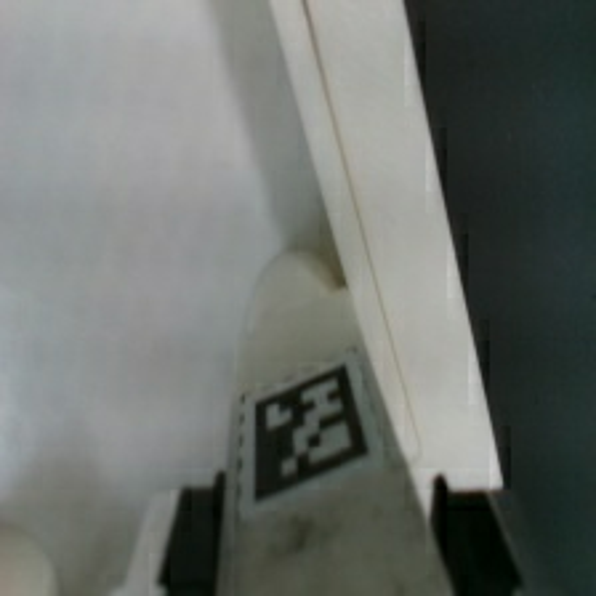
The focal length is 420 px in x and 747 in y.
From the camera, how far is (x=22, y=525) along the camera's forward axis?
0.477 ft

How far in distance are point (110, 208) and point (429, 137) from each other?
3.67 inches

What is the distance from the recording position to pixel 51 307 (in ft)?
0.434

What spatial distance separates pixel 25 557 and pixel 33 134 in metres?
0.080

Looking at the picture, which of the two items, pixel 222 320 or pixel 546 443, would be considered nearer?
pixel 222 320

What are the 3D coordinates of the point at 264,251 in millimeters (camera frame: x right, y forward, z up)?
(-12, 135, 8)

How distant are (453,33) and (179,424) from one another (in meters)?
0.113

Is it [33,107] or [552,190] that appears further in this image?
[552,190]

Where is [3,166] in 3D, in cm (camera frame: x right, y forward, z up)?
(-8.7, 12.3, 2.1)

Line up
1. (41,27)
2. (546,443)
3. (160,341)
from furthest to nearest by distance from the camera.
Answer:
1. (546,443)
2. (160,341)
3. (41,27)

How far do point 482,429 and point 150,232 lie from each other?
10.6 centimetres

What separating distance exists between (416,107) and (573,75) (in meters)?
0.068

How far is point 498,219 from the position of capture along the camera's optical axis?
5.58 inches

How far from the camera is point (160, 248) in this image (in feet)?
0.432

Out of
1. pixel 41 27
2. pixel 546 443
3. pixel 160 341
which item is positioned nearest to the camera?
pixel 41 27

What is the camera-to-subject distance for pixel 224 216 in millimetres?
131

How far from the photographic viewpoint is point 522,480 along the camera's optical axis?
0.535ft

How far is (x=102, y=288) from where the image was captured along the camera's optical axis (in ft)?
0.434

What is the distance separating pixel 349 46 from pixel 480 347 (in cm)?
8.5

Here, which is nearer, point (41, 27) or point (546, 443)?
point (41, 27)

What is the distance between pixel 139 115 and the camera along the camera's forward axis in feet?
0.406

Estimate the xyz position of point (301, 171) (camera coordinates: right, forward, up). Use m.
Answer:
(0.000, 0.131, 0.021)

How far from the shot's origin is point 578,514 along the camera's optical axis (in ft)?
0.554
